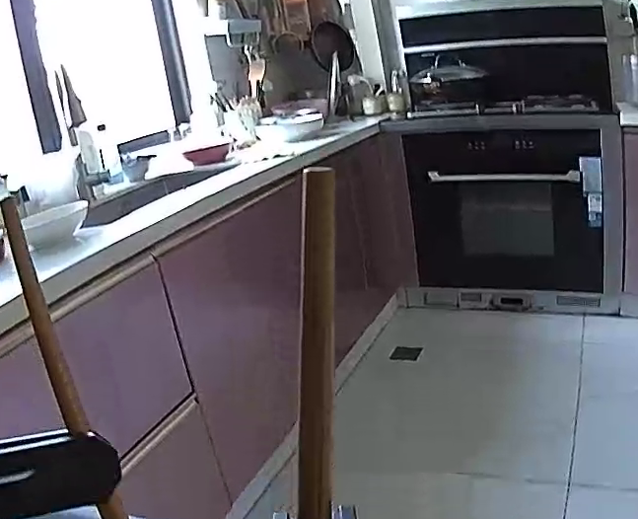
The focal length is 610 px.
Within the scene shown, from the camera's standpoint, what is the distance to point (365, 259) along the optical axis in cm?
222.9

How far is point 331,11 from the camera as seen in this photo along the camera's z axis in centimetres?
267.0

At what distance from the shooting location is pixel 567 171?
2046 millimetres

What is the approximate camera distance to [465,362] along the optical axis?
2.019 m

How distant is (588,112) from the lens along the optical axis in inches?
77.75

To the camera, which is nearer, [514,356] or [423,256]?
[514,356]

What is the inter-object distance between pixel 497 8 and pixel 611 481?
1.902m

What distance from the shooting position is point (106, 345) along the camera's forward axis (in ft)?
3.304

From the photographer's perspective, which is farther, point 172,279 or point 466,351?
point 466,351

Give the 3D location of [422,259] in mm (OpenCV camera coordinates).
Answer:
(412, -8, 2408)

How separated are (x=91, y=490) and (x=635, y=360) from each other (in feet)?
6.708

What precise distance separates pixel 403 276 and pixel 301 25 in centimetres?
122.3

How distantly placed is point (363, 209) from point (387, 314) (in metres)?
0.460

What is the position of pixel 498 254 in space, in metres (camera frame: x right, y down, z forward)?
(0.688, -0.036, 2.272)

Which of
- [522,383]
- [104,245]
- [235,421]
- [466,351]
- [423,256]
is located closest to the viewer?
[104,245]

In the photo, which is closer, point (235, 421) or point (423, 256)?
point (235, 421)

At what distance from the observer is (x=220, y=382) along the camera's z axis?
1.335 metres

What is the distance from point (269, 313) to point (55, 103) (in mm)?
968

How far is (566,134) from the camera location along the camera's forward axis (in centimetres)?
200.4

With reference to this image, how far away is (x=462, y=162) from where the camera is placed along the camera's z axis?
220.5 centimetres

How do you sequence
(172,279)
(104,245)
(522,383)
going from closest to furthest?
(104,245) → (172,279) → (522,383)

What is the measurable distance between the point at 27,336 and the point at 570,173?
1.845 meters

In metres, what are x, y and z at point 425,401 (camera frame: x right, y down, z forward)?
(0.332, 0.432, 1.822)
